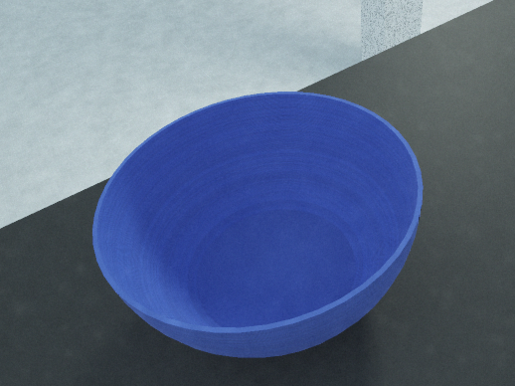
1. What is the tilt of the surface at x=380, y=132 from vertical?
~3°
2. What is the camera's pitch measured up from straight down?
~47°
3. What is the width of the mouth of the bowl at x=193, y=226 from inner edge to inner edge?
~6.3 inches
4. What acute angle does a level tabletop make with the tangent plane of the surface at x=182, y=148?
~81°
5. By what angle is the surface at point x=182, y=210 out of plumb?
~31°
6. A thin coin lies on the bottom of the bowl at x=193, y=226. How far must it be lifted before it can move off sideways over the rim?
~2.7 inches
